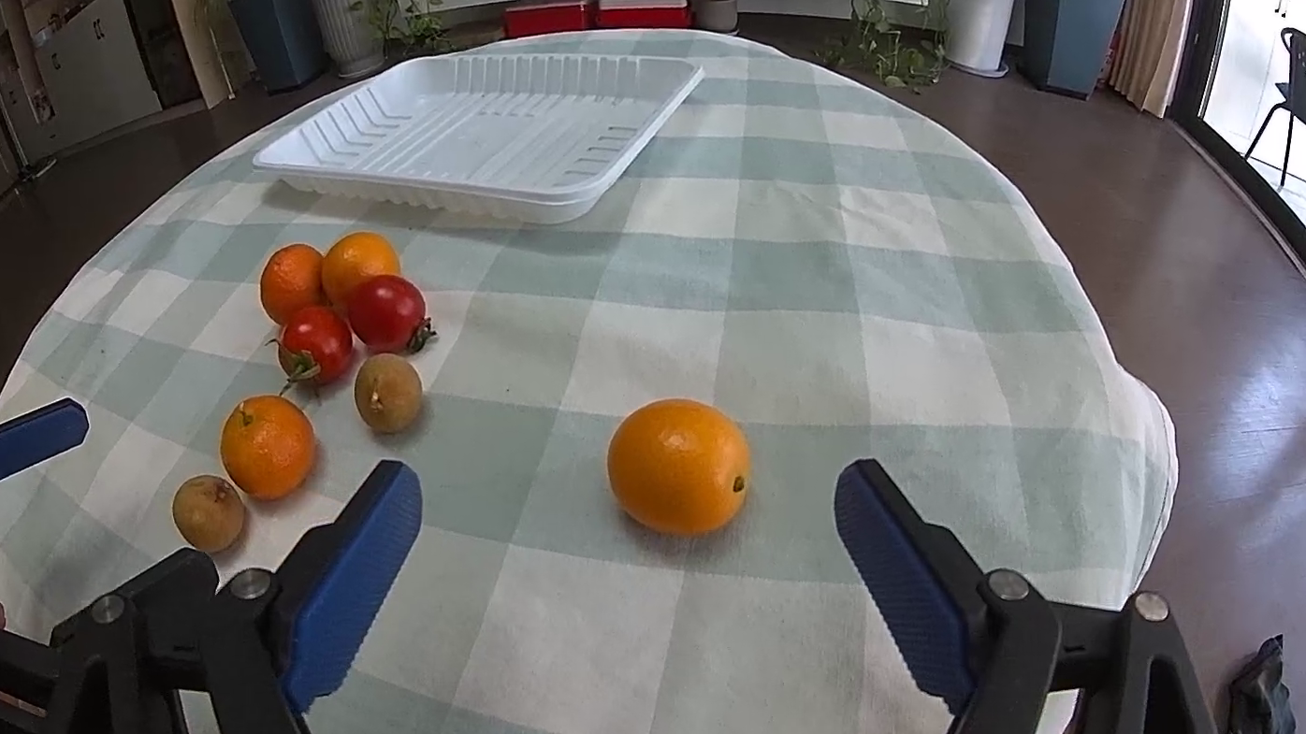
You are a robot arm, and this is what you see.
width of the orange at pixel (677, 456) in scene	3.9 cm
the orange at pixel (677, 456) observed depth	14.5 cm
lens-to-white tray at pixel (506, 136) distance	37.0 cm
